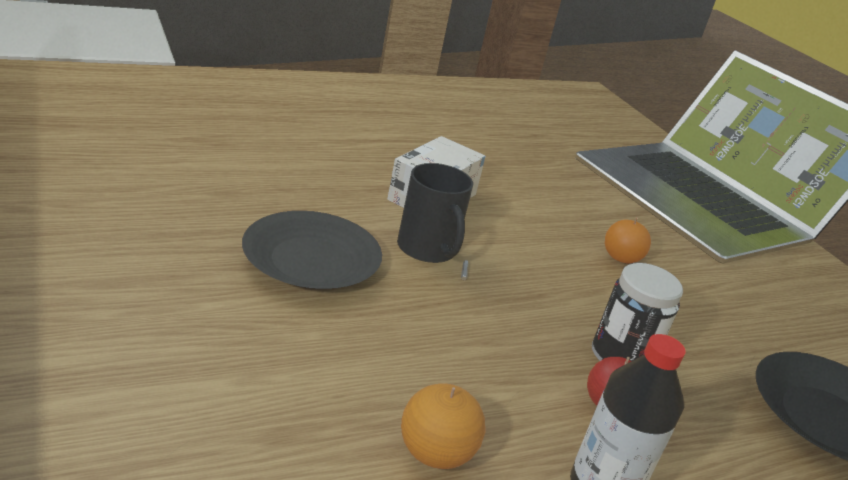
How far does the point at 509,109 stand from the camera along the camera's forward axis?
1503mm

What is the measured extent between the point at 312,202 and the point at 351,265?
0.16 metres

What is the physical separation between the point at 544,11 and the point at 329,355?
6.850 feet

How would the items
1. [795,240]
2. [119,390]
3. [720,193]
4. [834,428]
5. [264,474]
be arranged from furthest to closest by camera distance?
[720,193]
[795,240]
[834,428]
[119,390]
[264,474]

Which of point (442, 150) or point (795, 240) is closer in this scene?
point (442, 150)

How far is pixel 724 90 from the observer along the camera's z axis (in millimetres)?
1430

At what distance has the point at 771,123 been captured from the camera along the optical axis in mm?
1354

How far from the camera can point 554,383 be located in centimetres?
84.5

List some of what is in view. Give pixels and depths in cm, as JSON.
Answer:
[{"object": "plate", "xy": [312, 249], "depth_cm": 96.6}, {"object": "laptop", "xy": [741, 164], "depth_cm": 136.6}]

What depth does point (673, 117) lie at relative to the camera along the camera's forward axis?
4122mm

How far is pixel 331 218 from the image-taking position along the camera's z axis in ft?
3.30

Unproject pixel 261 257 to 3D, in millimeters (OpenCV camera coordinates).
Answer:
(-189, 20, 919)

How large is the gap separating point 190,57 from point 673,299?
9.892 ft

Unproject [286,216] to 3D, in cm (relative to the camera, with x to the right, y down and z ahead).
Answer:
(-17.2, -2.9, 99.0)

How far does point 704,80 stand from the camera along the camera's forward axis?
4805 millimetres

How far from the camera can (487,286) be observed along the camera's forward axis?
0.98 m

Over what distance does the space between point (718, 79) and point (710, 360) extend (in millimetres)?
700
